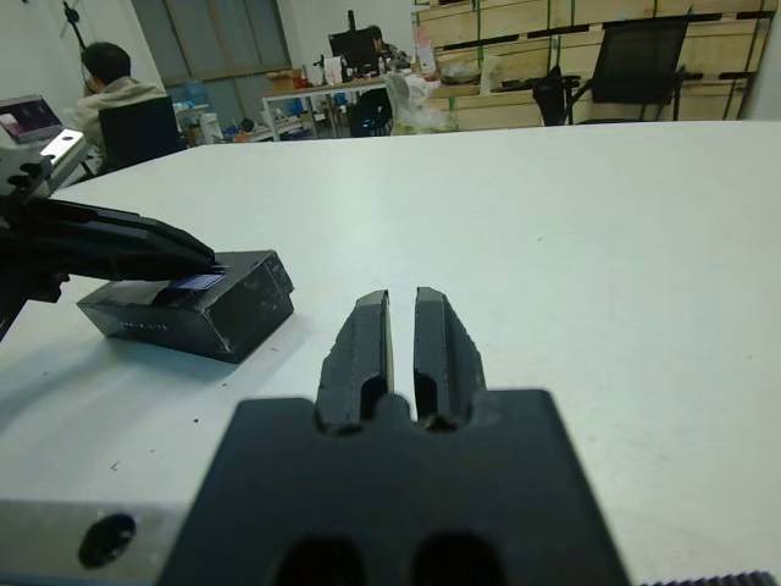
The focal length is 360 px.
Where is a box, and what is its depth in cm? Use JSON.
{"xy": [201, 307], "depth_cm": 16.6}
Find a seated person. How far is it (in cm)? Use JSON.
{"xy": [116, 92], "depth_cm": 179.6}
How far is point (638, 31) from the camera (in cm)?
185.9
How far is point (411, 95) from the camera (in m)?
2.515
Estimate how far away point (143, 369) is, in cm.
18.7
